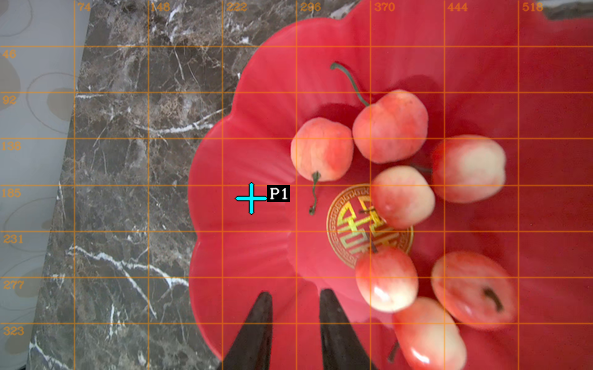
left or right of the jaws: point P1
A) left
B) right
A
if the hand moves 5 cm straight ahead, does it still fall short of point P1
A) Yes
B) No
A
